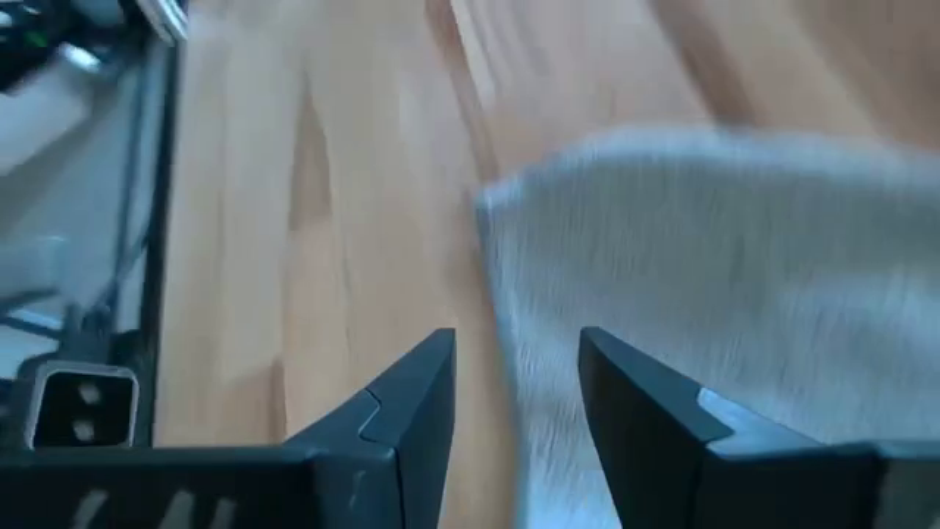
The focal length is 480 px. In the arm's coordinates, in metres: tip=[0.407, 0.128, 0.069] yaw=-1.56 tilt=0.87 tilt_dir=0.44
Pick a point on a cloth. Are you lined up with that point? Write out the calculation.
Cloth: pixel (735, 252)
Where the gripper would land, going straight down: (601, 394)
Error right in the image ≈ 0.051 m
Error up in the image ≈ 0.045 m
Image right, in the arm's axes = (cos(yaw), sin(yaw)) = (cos(-1.56), sin(-1.56)) = (0.011, -1.000)
Image up, in the arm's axes = (-sin(yaw), cos(yaw)) = (1.000, 0.011)
Move = error right × image right + error up × image up = 0.051 × (0.011, -1.000) + 0.045 × (1.000, 0.011) = (0.046, -0.051) m
Target = tip + move = (0.407, 0.128) + (0.046, -0.051) = (0.453, 0.077) m
Length of the move = √(0.046² + (-0.051)²) = 0.069 m
Lined up (within 0.02 m)? 0.069 ≥ 0.02, so no
